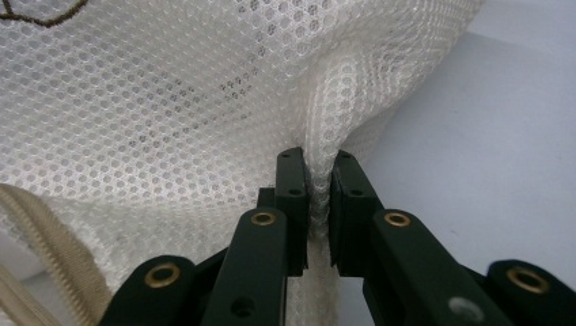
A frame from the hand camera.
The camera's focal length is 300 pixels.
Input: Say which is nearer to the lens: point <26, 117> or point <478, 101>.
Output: point <26, 117>
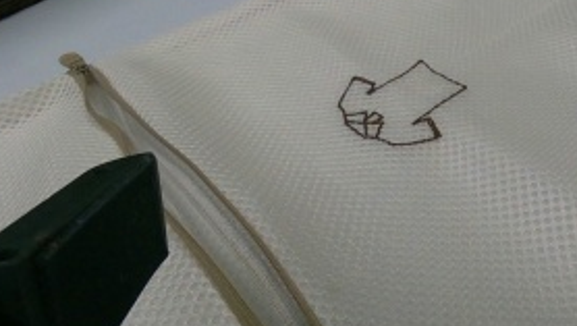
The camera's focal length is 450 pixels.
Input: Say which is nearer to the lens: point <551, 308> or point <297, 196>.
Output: point <551, 308>
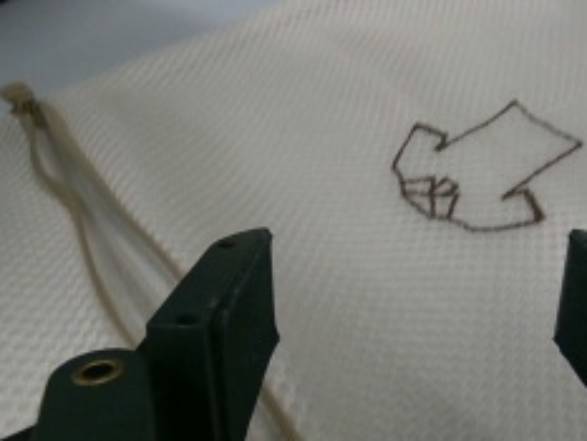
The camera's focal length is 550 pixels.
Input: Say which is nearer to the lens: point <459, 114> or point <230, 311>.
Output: point <230, 311>
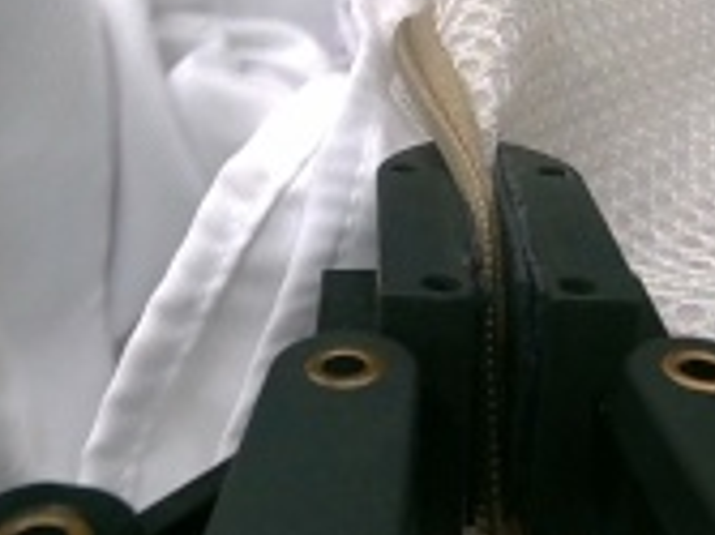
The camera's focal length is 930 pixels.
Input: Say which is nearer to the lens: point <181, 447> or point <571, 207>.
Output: point <571, 207>
